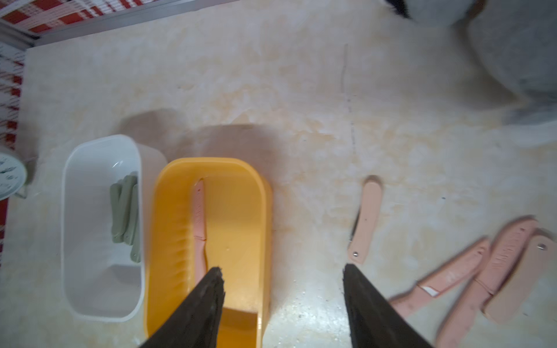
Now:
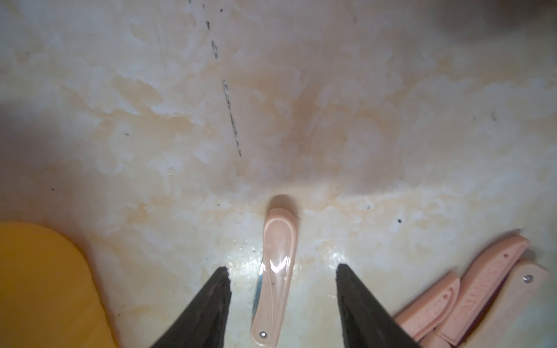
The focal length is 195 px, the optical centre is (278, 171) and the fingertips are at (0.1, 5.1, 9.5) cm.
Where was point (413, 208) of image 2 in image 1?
[452, 191]
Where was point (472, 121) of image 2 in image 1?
[485, 146]
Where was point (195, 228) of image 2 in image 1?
[325, 187]
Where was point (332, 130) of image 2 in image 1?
[402, 145]
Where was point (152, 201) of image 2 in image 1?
[308, 171]
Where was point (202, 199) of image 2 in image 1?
[332, 173]
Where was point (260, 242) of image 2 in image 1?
[358, 199]
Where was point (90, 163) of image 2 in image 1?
[285, 151]
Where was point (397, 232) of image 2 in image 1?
[443, 205]
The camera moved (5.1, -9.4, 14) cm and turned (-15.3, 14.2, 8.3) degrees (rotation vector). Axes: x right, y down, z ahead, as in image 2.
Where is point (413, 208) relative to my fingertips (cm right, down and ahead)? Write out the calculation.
Same point in image 1: (452, 191)
Lens distortion: small
Without the rotation = (452, 191) rotated by (15.3, -14.2, -8.3) degrees = (380, 121)
Shift in y = 121 - 208 = -87 px
Pixels from centre = 121 - 171 = -50 px
Depth = (focal length * move down - pixels from centre * move ahead) / shift = (195 * (-9.4) - (-50) * 14) / (-87) = (-1833 - (-700)) / (-87) = -1133 / (-87) = 13.0 cm
Right of the camera: about 9.0 cm
Down from the camera: about 2.3 cm
Offset = (right, down, depth) - fingertips = (9.0, 2.3, 13.0) - (0.1, 5.1, 9.5) = (8.9, -2.8, 3.5) cm
If I closed now, would that point be between the fingertips? no
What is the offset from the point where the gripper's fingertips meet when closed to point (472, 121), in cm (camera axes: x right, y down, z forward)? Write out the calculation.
Same point in image 1: (485, 146)
Lens distortion: small
Without the rotation = (485, 146) rotated by (15.3, -14.2, -8.3) degrees = (406, 77)
Shift in x = 406 - 472 = -66 px
Pixels from centre = 406 - 278 = 128 px
Depth = (focal length * move right - pixels from centre * move ahead) / shift = (195 * 5.1 - 128 * 14) / (-66) = (994.5 - 1792) / (-66) = -797.5 / (-66) = 12.1 cm
Right of the camera: about 12.0 cm
Down from the camera: about -2.9 cm
Offset = (right, down, depth) - fingertips = (12.0, -2.9, 12.1) - (0.1, 5.1, 9.5) = (11.9, -8.0, 2.6) cm
If I closed now, would that point be between the fingertips? no
